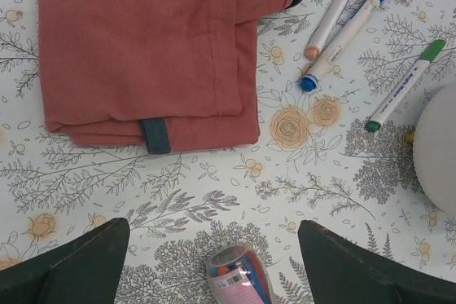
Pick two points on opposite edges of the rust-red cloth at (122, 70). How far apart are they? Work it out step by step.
True size: about 17.1 cm
Edge pixels: (40, 70), (255, 70)
Size in the image = 255 - 40 = 215 px
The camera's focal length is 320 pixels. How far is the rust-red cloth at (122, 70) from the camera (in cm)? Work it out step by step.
Distance = focal length * true size / size in the image = 320 * 17.1 / 215 = 25.5 cm
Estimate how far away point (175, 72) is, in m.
0.253
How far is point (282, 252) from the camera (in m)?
0.305
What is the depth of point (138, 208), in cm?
27.6
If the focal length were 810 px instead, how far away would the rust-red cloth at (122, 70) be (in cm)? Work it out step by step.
Distance = focal length * true size / size in the image = 810 * 17.1 / 215 = 64.4 cm
